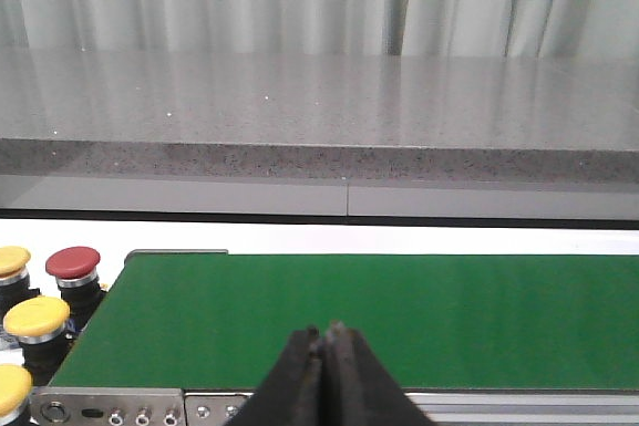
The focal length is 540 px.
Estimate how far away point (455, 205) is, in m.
0.618
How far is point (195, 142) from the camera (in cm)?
58.4
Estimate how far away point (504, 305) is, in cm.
36.1
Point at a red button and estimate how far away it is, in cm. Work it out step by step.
Position in the image: (72, 262)
Opposite edges: (45, 263), (96, 263)
Apparent size = 96 - 45 = 51 px
Real size ≈ 3.5 cm
Distance = focal length × real size / apparent size = 540 × 3.5 / 51 = 37.1 cm
